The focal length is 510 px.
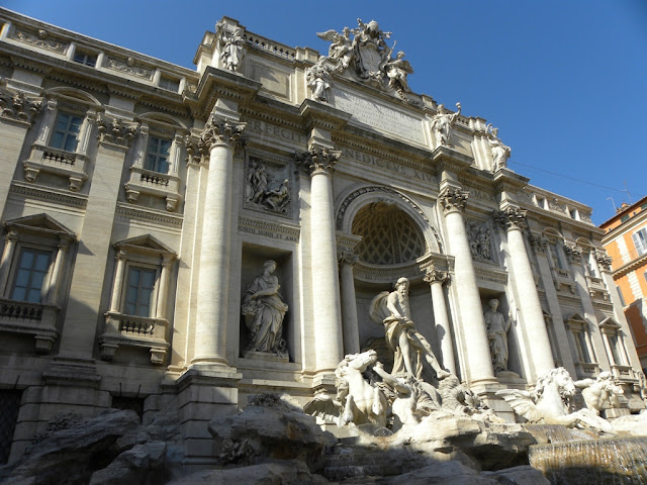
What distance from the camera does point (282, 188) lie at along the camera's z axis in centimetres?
1617

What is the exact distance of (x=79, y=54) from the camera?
15914mm

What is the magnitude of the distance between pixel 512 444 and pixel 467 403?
4.45 m

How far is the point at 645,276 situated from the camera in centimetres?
2959

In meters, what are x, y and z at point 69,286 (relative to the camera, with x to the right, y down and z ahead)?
(-6.35, 1.10, 12.63)

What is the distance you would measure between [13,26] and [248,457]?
1441cm

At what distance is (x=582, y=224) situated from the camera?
26031 mm

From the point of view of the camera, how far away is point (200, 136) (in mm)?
15820

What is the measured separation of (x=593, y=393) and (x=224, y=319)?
35.4ft

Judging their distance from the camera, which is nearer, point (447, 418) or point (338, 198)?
point (447, 418)

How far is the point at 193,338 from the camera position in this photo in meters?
13.2

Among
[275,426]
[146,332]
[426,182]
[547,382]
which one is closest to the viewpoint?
[275,426]

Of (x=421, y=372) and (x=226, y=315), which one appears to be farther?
(x=421, y=372)

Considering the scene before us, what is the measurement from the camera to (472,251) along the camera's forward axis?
65.7 ft

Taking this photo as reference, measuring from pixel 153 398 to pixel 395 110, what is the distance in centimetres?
1436

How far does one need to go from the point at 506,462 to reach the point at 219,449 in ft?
18.0

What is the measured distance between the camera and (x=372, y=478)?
8328 mm

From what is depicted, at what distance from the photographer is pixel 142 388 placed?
12.3 metres

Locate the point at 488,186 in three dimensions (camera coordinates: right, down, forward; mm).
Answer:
(7112, -2414, 21781)

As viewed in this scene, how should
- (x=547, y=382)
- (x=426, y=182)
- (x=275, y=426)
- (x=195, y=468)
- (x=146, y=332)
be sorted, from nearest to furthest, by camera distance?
(x=275, y=426) < (x=195, y=468) < (x=146, y=332) < (x=547, y=382) < (x=426, y=182)

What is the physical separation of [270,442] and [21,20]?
14.5 m

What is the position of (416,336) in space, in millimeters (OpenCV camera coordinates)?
(2978, 3043, 16297)
